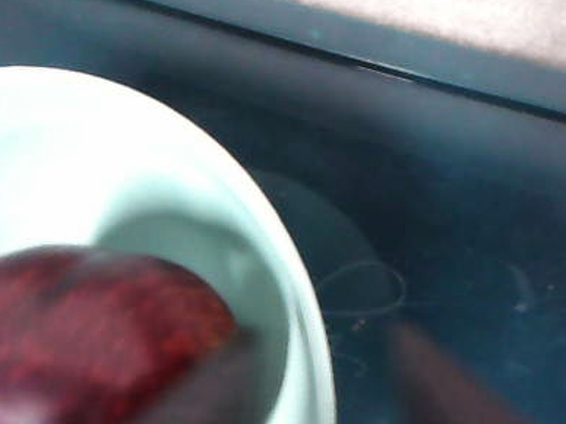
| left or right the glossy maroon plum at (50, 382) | left |
